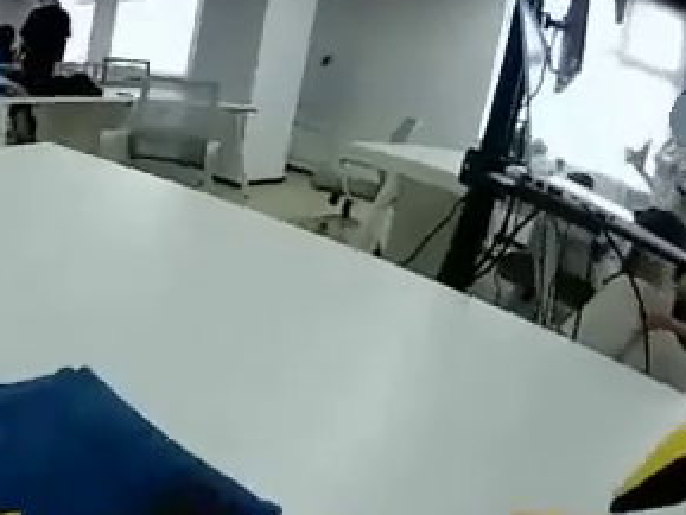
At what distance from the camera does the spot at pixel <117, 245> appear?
approximately 46.6 cm

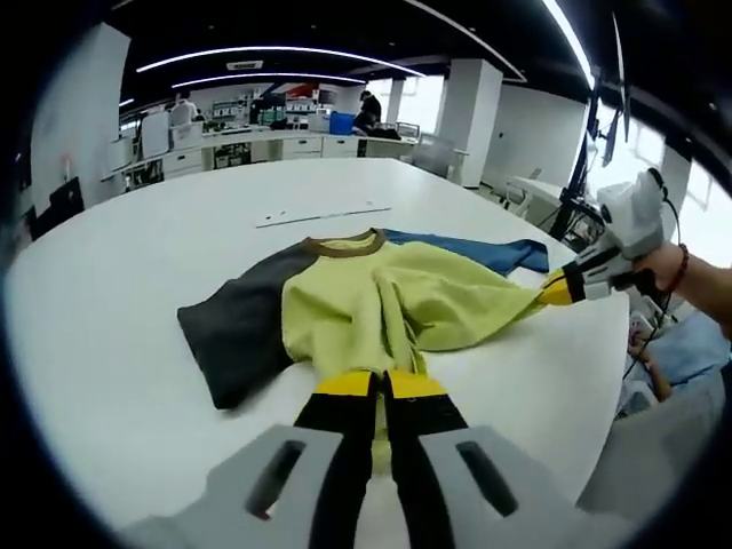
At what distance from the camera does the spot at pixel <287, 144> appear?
approximately 185.8 cm

